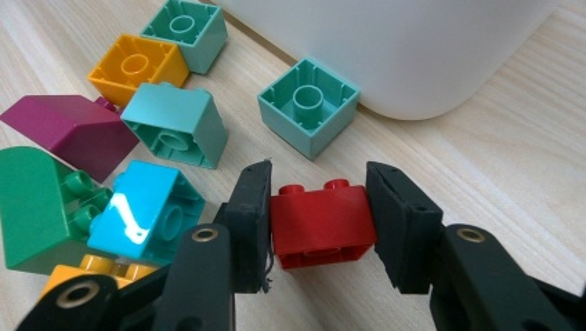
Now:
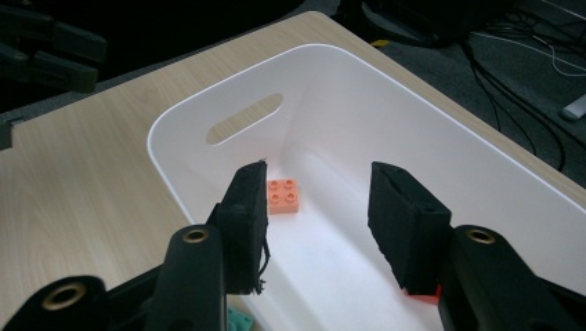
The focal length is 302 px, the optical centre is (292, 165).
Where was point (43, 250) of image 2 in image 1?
out of view
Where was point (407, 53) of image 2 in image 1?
out of view
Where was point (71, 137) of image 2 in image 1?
out of view
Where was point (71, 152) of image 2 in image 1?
out of view
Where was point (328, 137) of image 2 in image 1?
out of view
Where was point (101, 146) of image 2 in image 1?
out of view
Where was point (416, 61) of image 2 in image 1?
out of view
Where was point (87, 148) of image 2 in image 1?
out of view
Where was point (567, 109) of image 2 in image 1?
out of view
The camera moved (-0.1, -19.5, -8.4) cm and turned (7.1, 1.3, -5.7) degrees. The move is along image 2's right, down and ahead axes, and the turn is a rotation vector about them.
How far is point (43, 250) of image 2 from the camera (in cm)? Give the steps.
Same point in image 1: out of view, so can't triangulate
Depth by eye ≈ 29.9 cm
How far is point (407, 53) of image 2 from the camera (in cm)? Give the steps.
Same point in image 1: out of view, so can't triangulate
Depth by eye ≈ 155.7 cm
